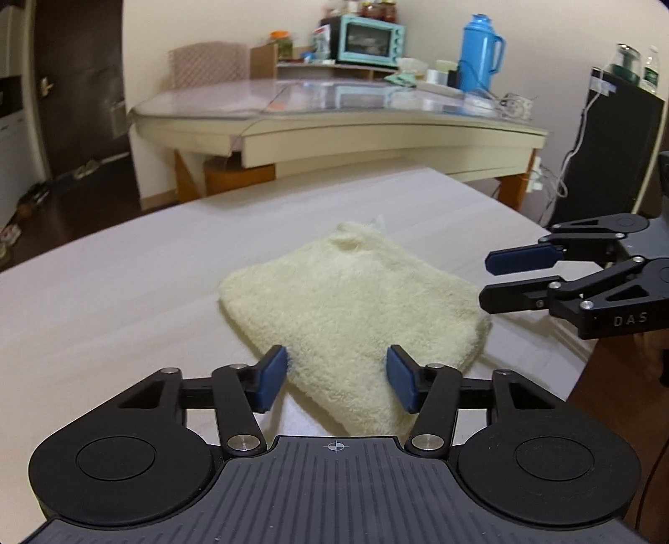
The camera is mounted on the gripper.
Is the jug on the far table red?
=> No, the jug on the far table is blue.
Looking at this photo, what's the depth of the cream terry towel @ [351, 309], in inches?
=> 7.5
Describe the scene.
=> A folded, fluffy cream towel lies on a pale table in front of a black gripper, with another black gripper reaching in from the right. Behind it, a second table holds a teal toaster oven, a blue jug and various small items. A dark door is at the back left and a black cabinet stands on the right.
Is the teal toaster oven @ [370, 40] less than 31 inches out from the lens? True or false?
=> false
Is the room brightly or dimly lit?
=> Fairly brightly lit
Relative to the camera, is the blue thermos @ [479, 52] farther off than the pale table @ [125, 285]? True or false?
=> true
